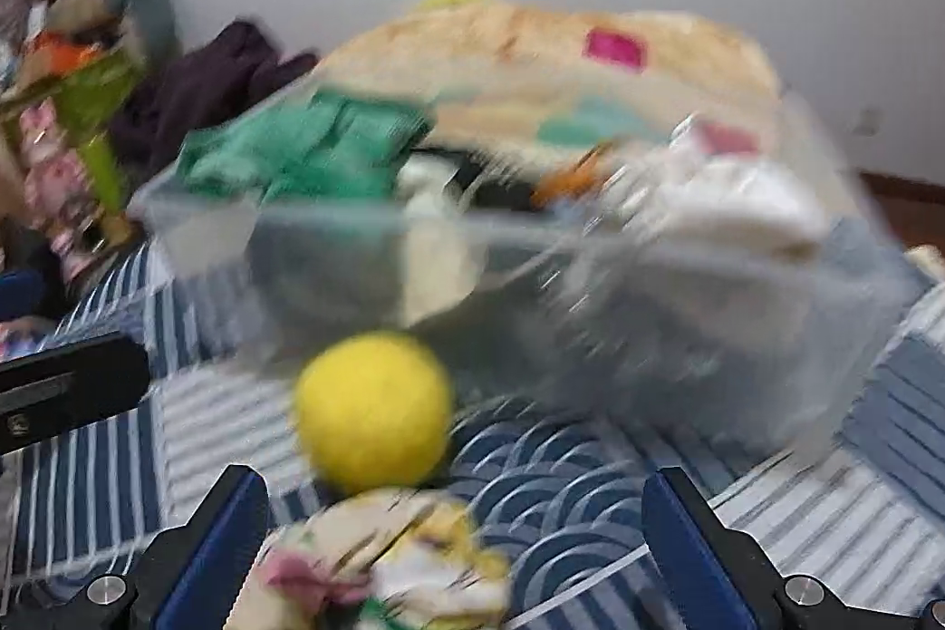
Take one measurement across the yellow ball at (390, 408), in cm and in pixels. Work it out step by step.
True size ≈ 4.6 cm
Endpoints: (297, 421), (452, 401)
Size in pixels = √((452 - 297)² + (421 - 401)²) = 156 px
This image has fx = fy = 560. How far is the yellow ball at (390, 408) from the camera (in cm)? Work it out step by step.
Depth = focal length · true size / size in pixels = 560 · 4.6 / 156 = 16.5 cm
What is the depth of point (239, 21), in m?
0.78
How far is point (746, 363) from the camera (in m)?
0.14
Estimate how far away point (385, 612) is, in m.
0.12
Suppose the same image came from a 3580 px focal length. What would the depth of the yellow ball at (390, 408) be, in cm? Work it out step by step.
Depth = focal length · true size / size in pixels = 3580 · 4.6 / 156 = 105.6 cm
